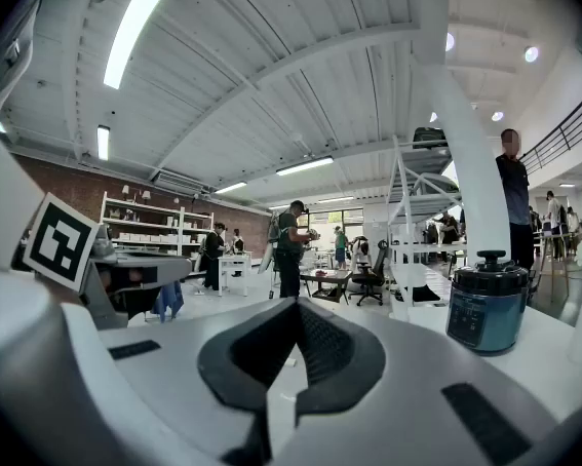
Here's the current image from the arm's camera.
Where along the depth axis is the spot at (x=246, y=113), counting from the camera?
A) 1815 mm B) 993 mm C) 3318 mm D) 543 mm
A) 1815 mm
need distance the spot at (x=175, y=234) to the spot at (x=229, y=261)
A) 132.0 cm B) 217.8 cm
B) 217.8 cm
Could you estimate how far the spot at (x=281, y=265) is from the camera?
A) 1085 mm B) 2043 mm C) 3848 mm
B) 2043 mm
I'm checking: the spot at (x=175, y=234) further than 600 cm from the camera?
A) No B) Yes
A) No
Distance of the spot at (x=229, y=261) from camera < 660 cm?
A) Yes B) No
A) Yes
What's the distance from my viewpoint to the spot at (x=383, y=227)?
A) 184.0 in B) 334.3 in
A) 184.0 in
